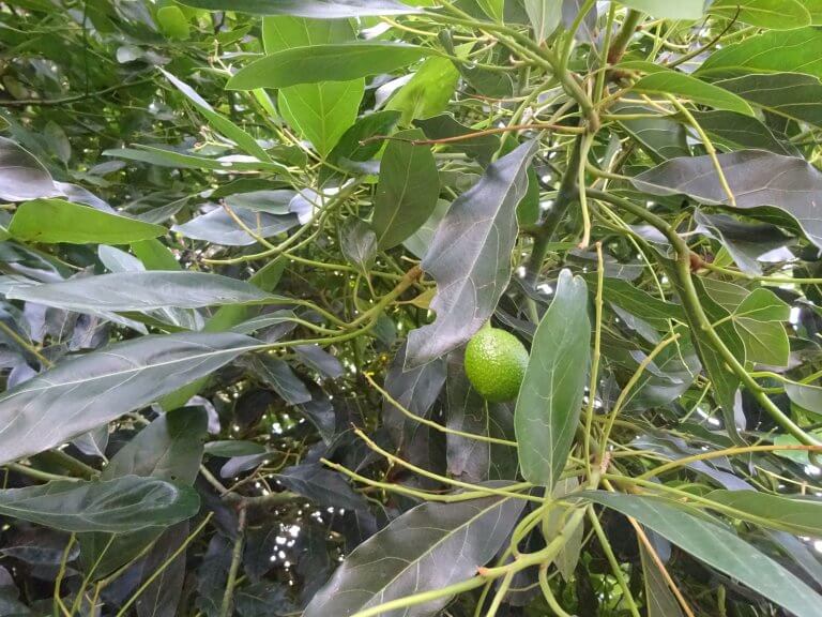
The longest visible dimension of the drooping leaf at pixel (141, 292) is 18.6 centimetres.
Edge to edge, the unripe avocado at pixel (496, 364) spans 4.3 centimetres.
